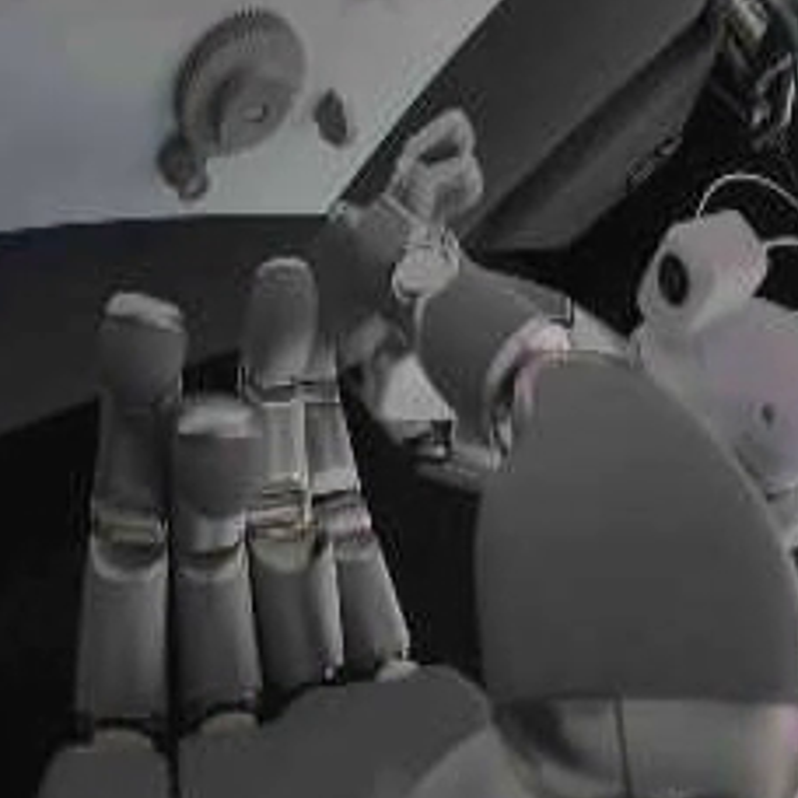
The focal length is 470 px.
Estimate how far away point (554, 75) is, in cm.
41.7
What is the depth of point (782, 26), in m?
0.68
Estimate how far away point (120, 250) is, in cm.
22.1
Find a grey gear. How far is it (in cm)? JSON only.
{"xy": [232, 89], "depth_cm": 16.6}
